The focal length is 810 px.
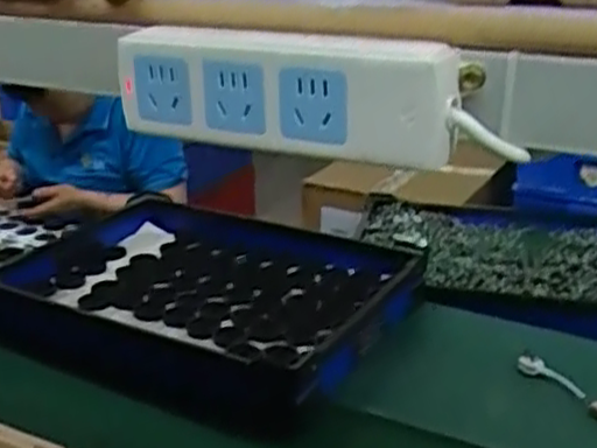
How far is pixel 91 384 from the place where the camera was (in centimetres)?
120.0

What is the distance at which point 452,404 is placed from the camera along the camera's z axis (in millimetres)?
1161

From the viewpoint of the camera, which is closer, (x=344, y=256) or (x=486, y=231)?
(x=344, y=256)

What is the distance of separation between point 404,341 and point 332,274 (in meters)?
0.201

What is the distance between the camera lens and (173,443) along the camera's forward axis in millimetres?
1172

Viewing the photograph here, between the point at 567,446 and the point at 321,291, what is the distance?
1.493 ft

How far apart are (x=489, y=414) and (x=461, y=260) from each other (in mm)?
414

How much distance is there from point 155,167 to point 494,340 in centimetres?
80.4

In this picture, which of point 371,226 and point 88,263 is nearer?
point 88,263

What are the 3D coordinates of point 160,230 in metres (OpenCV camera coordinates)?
(-0.260, 0.012, 1.528)

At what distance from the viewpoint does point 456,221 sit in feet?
5.554

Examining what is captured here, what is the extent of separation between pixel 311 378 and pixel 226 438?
17.5 cm

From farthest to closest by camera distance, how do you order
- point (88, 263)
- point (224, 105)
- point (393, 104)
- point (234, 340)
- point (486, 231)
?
point (486, 231)
point (88, 263)
point (234, 340)
point (224, 105)
point (393, 104)

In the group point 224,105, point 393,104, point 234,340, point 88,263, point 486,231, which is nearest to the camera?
point 393,104

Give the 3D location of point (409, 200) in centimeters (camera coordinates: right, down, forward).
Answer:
(24.9, -5.3, 182.8)

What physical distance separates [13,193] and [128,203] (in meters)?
0.277

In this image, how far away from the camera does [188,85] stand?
39.5 cm

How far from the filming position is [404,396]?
117.1 cm

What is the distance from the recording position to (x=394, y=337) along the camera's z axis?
1.236 m

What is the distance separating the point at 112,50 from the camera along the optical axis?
42.0 cm

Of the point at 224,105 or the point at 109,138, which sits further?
the point at 109,138

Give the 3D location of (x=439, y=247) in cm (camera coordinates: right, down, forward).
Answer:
(26.5, 4.5, 154.4)

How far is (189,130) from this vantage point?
0.391 metres
